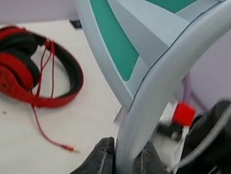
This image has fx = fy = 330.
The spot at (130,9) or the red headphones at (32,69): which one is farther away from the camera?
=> the red headphones at (32,69)
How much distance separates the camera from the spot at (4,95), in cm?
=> 64.6 centimetres
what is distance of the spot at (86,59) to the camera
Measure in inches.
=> 32.0 inches
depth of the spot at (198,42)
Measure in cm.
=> 10.7 centimetres
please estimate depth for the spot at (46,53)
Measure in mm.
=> 748 millimetres
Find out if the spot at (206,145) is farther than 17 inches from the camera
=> no
